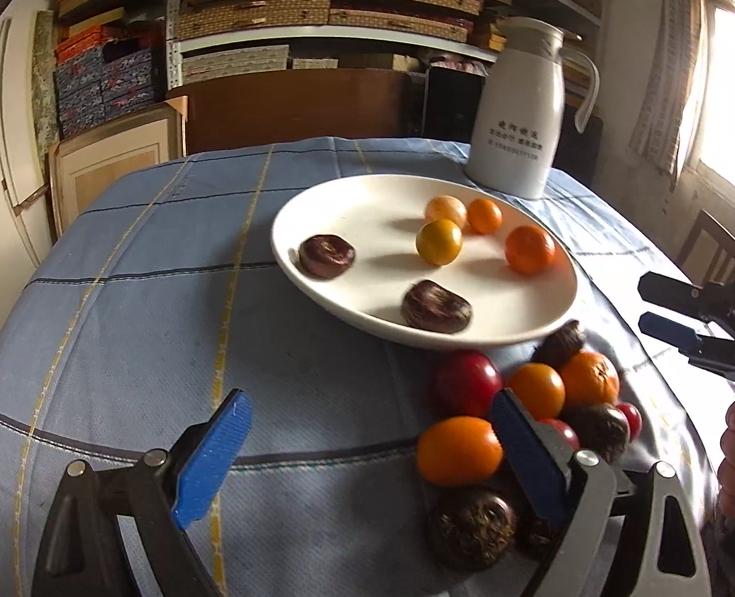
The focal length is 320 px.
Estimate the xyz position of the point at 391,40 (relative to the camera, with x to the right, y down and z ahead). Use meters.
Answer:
(0.086, -0.947, 0.867)

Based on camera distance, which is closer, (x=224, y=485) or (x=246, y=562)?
(x=246, y=562)

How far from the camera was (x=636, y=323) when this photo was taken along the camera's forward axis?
0.774 feet

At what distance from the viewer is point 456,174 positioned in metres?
0.469

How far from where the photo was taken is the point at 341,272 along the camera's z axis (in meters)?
0.230

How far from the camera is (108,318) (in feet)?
0.637

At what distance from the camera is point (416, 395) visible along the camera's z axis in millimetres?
175

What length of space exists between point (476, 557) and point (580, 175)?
165.1cm

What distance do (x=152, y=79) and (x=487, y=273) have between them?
1323 mm

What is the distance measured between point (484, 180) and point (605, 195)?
1.305 m

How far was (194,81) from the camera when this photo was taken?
81.7cm

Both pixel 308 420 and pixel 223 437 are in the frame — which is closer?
pixel 223 437

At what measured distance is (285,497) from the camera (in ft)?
0.411

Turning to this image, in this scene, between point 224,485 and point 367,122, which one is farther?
point 367,122

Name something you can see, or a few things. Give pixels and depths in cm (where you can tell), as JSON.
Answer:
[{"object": "bench", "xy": [119, 330], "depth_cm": 18.8}, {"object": "white plate", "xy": [556, 309]}]

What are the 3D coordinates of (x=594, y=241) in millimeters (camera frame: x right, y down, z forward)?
(324, -85, 363)

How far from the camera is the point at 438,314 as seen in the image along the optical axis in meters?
0.181

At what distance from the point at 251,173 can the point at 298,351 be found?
34.0 cm
